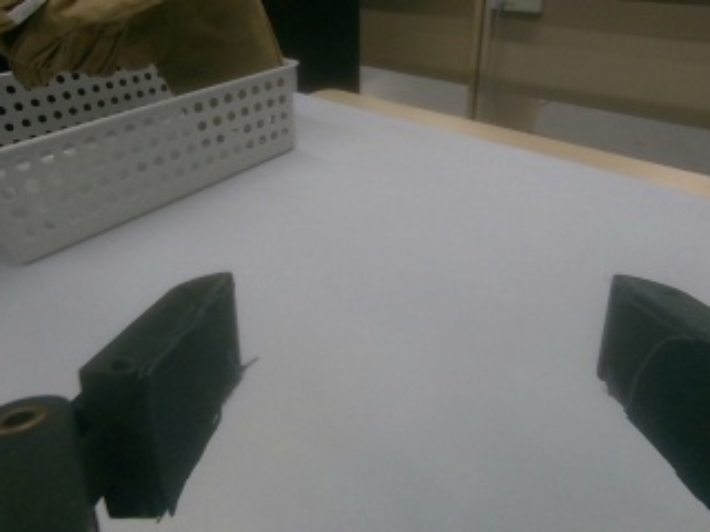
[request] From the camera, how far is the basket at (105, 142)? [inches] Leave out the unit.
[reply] 13.8
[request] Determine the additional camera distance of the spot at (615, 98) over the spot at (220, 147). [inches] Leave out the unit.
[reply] 45.8
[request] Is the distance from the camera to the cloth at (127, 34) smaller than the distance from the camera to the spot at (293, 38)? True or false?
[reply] true
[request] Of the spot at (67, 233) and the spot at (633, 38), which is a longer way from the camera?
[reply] spot at (633, 38)
